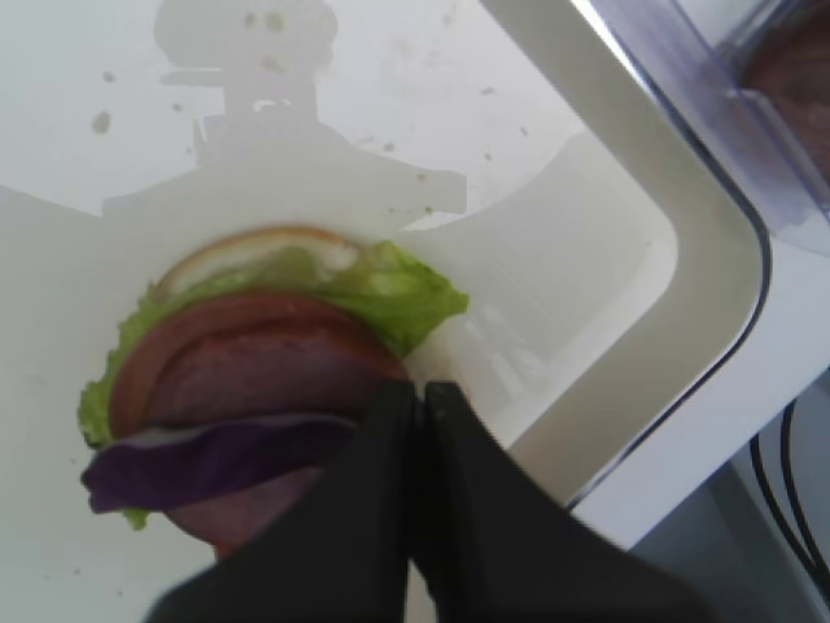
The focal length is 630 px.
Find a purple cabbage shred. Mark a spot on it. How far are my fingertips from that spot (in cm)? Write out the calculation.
Where the fingertips would meet: pixel (422, 428), depth ≈ 12.1 cm
Purple cabbage shred: pixel (209, 460), depth ≈ 12.5 cm
Ahead = object depth − fingertip depth = 12.5 − 12.1 = 0.4 cm
Right of the fingertips ≈ -4.2 cm
Down from the fingertips ≈ 0.7 cm
Straight-line distance = √(ahead² + right² + down²) = √(0.4² + (-4.2)² + 0.7²) = 4.3 cm
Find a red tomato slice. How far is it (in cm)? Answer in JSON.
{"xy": [136, 377], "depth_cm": 13.6}
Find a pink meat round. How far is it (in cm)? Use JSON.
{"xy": [261, 370], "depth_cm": 12.9}
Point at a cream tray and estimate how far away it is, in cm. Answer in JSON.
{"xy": [584, 299], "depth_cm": 18.3}
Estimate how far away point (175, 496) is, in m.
0.126
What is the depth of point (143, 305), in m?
0.142
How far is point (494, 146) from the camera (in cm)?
16.1
